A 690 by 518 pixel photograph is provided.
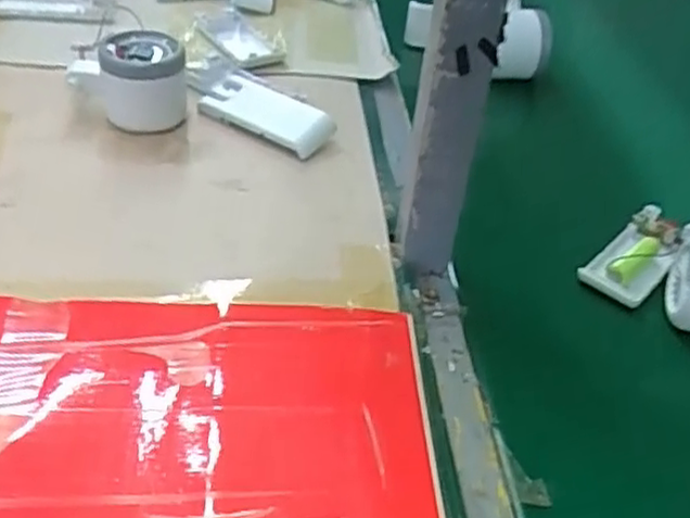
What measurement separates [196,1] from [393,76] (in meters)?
0.277

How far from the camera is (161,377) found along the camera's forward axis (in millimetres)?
384

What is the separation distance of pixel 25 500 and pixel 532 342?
1.071ft

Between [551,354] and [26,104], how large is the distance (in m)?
0.420

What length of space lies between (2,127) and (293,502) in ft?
1.224

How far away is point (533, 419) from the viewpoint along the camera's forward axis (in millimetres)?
546

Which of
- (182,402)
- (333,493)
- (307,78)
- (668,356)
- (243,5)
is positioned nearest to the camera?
(333,493)

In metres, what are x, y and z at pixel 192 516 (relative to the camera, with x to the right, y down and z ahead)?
(-0.065, 0.109, 0.328)

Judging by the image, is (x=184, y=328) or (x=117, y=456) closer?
(x=117, y=456)

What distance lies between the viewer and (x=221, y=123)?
569mm

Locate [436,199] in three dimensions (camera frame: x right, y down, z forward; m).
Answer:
(0.049, -0.032, 0.414)

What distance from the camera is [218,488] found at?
337 mm

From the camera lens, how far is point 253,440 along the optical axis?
1.175 ft

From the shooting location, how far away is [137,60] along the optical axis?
0.553m

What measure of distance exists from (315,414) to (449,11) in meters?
0.198

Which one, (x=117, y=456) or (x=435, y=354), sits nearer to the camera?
(x=117, y=456)

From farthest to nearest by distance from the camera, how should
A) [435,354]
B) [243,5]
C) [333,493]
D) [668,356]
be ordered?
1. [243,5]
2. [668,356]
3. [435,354]
4. [333,493]

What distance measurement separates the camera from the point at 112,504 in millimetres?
331

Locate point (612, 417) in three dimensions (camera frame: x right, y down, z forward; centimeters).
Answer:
(18.5, 11.0, 53.9)

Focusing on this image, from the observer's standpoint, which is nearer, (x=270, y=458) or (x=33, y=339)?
(x=270, y=458)

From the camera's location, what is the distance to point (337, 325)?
1.358 feet

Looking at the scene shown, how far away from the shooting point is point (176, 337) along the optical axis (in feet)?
1.322

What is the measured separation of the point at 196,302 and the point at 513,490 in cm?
19.3
